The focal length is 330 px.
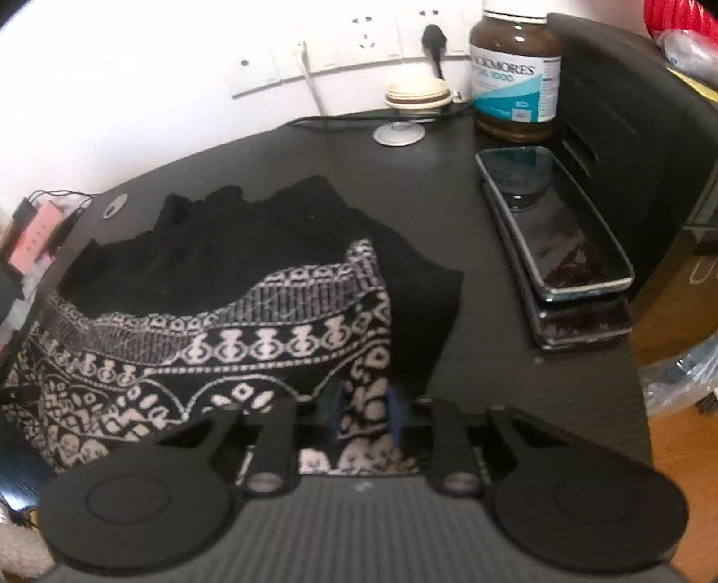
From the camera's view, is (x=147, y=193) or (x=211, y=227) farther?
(x=147, y=193)

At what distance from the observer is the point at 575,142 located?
0.261 meters

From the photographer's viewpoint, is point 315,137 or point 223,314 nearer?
point 223,314

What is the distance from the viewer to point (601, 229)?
18.3 centimetres

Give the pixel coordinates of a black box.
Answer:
(628, 134)

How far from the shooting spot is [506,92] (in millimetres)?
240

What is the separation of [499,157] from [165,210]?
329 mm

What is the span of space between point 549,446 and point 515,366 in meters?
0.119

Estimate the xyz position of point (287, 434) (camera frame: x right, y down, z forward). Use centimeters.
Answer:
(-1.8, 3.0, 7.1)

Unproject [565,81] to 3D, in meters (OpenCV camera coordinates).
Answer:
(0.201, -0.224, 0.234)

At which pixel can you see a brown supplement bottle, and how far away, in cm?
[515, 72], 21.9 cm

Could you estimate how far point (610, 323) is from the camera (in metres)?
0.161

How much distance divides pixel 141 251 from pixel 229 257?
12.9 centimetres

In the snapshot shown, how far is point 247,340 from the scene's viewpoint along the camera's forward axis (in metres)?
0.188

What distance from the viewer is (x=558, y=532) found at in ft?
0.116

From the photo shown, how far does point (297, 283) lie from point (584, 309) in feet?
0.587

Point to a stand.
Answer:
(414, 96)

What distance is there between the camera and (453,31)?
0.937 feet

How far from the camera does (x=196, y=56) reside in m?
0.316

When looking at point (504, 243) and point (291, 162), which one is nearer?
point (504, 243)
